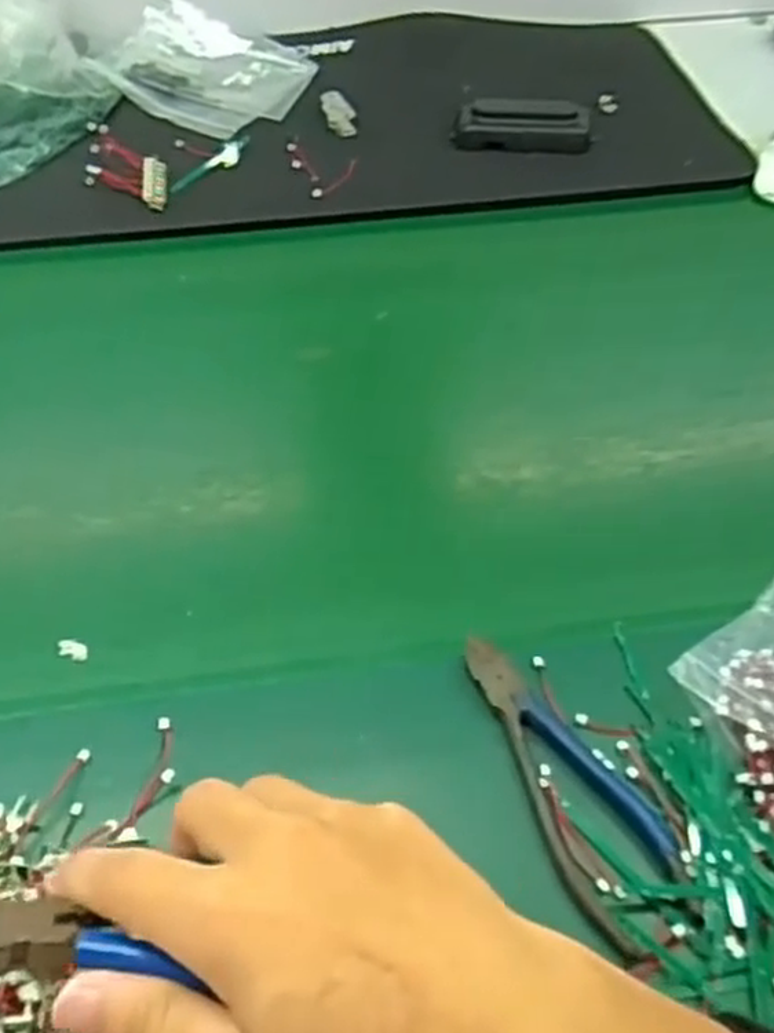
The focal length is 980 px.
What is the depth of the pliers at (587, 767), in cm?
41.5
